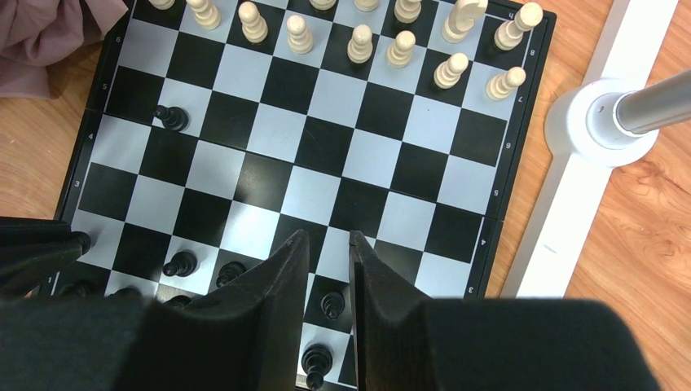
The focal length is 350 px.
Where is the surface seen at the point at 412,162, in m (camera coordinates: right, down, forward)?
(0.045, -0.020, 0.226)

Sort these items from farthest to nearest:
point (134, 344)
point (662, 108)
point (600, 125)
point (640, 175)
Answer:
point (640, 175) > point (600, 125) > point (662, 108) > point (134, 344)

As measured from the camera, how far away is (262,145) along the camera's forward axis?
0.737ft

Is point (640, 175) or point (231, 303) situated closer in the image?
point (231, 303)

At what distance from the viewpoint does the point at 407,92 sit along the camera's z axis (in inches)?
8.93

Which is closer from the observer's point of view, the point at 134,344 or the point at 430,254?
the point at 134,344

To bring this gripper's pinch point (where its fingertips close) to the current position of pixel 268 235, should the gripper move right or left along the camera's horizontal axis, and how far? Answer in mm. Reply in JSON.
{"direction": "left", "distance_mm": 41}

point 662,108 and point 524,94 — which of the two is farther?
point 524,94

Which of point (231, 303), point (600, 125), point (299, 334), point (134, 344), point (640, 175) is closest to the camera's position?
point (134, 344)

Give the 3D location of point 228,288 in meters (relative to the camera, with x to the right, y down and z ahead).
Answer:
(-0.028, 0.023, 0.085)

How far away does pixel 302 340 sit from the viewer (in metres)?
0.223

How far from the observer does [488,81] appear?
0.737 feet

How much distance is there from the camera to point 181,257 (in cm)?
21.8

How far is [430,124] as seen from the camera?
0.744 feet

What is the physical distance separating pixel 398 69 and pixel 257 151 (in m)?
0.106

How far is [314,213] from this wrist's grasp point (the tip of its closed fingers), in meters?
0.076

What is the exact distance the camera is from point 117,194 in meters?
0.223

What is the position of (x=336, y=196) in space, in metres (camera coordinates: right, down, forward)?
(-0.004, 0.002, 0.225)

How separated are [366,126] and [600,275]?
19.4 cm

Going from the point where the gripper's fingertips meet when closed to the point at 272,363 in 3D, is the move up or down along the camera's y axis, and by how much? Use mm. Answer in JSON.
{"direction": "down", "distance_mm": 17}

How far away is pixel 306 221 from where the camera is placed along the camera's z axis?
0.224 metres

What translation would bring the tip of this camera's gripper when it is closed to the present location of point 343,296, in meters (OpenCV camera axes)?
(0.007, 0.046, 0.074)

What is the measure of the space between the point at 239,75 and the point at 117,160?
9.6 cm

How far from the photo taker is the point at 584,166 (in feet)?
0.737

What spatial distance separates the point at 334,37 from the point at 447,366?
229 millimetres

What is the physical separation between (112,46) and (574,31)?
12.39 inches
